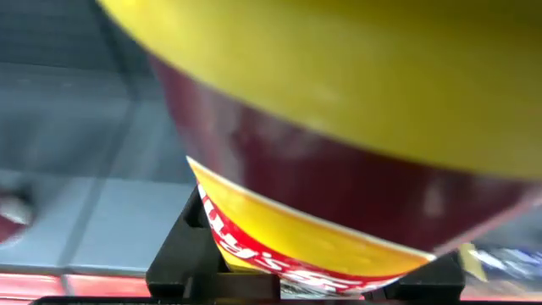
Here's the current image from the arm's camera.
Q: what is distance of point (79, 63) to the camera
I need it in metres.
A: 0.480 m
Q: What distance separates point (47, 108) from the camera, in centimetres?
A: 48.7 cm
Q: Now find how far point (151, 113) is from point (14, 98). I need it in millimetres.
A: 240 mm
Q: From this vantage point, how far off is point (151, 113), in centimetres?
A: 50.3 cm
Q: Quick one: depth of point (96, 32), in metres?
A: 0.433 m
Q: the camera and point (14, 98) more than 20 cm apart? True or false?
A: True
